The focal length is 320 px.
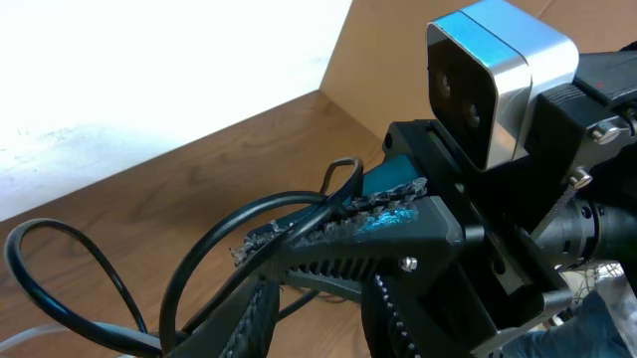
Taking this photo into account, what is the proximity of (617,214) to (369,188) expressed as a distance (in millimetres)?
116

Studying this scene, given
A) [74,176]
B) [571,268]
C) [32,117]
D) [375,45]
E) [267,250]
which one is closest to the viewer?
[267,250]

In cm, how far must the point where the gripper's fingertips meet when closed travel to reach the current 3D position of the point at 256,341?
2.2

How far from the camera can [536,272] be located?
4.32 inches

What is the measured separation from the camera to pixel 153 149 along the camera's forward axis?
66.3 centimetres

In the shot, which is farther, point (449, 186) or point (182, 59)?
point (182, 59)

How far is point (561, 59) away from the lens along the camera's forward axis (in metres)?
0.08

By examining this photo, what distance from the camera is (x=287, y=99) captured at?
961 millimetres

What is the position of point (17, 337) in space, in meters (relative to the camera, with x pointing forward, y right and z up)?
(0.425, -0.401, -0.209)

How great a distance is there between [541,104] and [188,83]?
0.63m

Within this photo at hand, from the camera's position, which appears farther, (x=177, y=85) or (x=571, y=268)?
(x=177, y=85)

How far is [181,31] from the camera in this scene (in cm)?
52.6

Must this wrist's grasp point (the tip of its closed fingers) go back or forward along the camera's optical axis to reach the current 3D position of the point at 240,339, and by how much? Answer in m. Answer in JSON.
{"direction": "back", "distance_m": 0.029}

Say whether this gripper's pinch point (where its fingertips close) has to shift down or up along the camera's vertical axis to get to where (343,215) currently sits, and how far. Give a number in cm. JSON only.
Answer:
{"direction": "up", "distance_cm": 1.9}

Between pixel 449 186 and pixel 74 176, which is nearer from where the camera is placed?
pixel 449 186

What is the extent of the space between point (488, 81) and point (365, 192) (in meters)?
0.06

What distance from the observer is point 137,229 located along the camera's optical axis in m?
0.57

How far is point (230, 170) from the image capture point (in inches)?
28.79

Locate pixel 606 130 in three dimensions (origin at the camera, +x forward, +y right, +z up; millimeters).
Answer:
(85, 76, 13)

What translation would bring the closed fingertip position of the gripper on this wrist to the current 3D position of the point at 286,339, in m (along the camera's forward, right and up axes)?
(0.447, -0.057, -0.236)

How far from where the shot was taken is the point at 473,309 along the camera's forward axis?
0.12 m

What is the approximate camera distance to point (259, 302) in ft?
0.27

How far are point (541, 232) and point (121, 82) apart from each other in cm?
57.7

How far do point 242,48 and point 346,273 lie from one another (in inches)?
24.84

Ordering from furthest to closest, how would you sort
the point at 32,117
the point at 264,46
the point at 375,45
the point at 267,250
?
the point at 375,45, the point at 264,46, the point at 32,117, the point at 267,250

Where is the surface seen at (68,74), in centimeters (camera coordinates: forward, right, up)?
(43.4, -34.3, 14.3)

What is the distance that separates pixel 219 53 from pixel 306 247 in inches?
23.64
